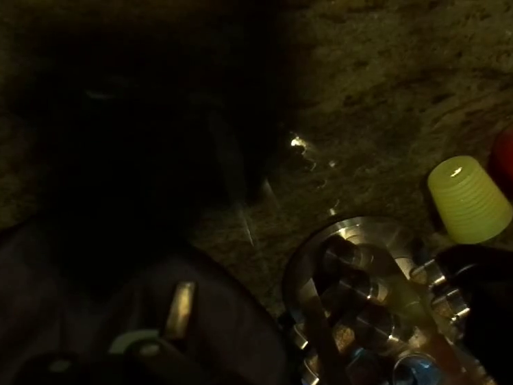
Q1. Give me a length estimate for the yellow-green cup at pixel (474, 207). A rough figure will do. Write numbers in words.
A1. ten centimetres

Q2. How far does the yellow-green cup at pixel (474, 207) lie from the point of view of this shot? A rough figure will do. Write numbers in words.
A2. fifty-seven centimetres

